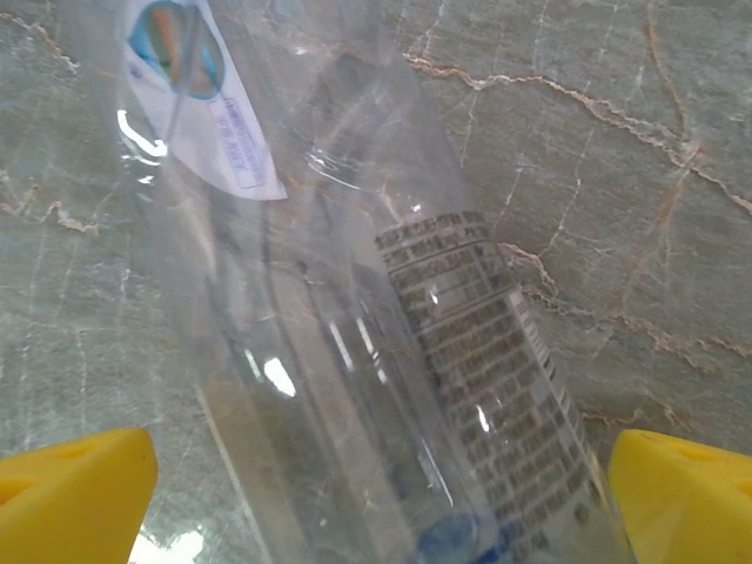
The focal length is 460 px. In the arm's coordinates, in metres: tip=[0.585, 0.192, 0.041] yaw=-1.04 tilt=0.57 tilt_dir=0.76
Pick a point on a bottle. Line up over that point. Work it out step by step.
Bottle: at (395, 420)
Where the gripper would land: (386, 442)
Offset right in the image ≈ 0.002 m
Offset up in the image ≈ 0.005 m
Image right, in the arm's axes = (cos(yaw), sin(yaw)) = (cos(-1.04), sin(-1.04)) = (0.506, -0.862)
Image up, in the arm's axes = (-sin(yaw), cos(yaw)) = (0.862, 0.506)
Move = offset right × image right + offset up × image up = 0.002 × (0.506, -0.862) + 0.005 × (0.862, 0.506) = (0.005, 0.001) m
Goal = tip + move = (0.585, 0.192) + (0.005, 0.001) = (0.590, 0.193) m
Distance to move = √(0.005² + 0.001²) = 0.005 m
Already lined up (within 0.02 m)? 0.005 < 0.02, so yes
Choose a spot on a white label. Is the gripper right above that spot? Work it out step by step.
White label: at (196, 106)
Where the gripper would land: (386, 442)
Offset right in the image ≈ -0.051 m
Offset up in the image ≈ 0.082 m
Image right, in the arm's axes = (cos(yaw), sin(yaw)) = (cos(-1.04), sin(-1.04)) = (0.506, -0.862)
Image up, in the arm's axes = (-sin(yaw), cos(yaw)) = (0.862, 0.506)
Move = offset right × image right + offset up × image up = -0.051 × (0.506, -0.862) + 0.082 × (0.862, 0.506) = (0.045, 0.085) m
Goal = tip + move = (0.585, 0.192) + (0.045, 0.085) = (0.630, 0.277) m
Distance to move = √(0.045² + 0.085²) = 0.096 m
Lined up (within 0.02 m)? 0.096 ≥ 0.02, so no
